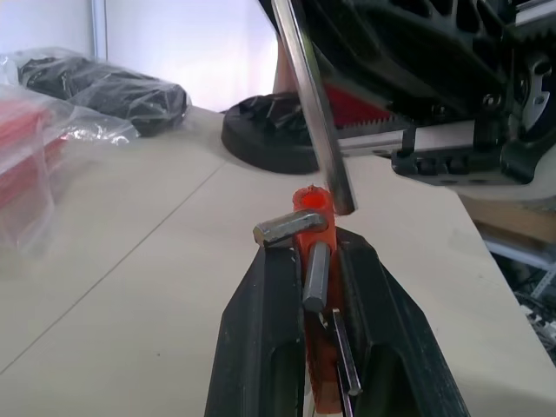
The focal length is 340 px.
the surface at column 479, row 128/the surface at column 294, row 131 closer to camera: The surface at column 479, row 128.
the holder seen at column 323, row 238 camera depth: 8.0 cm.
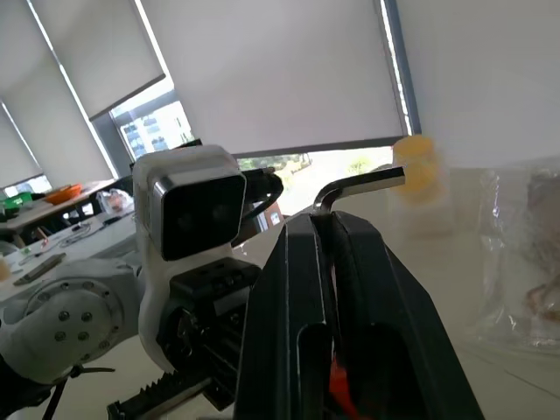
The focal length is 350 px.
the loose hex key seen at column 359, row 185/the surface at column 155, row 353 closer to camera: The loose hex key seen at column 359, row 185.
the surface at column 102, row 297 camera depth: 20.8 cm.
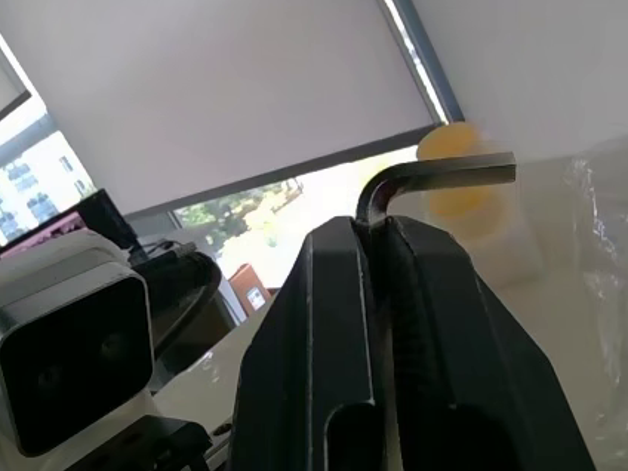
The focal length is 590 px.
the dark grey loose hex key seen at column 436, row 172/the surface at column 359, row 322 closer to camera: The surface at column 359, row 322.
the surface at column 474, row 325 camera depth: 6.9 cm.
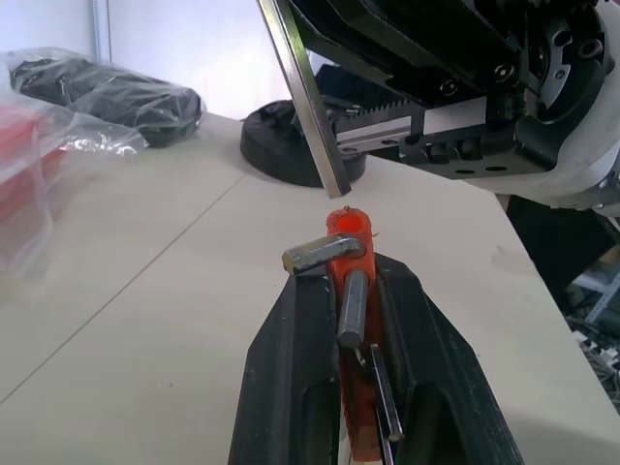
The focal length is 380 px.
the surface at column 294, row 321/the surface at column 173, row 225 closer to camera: The surface at column 294, row 321.
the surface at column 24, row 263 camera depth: 28.2 cm.
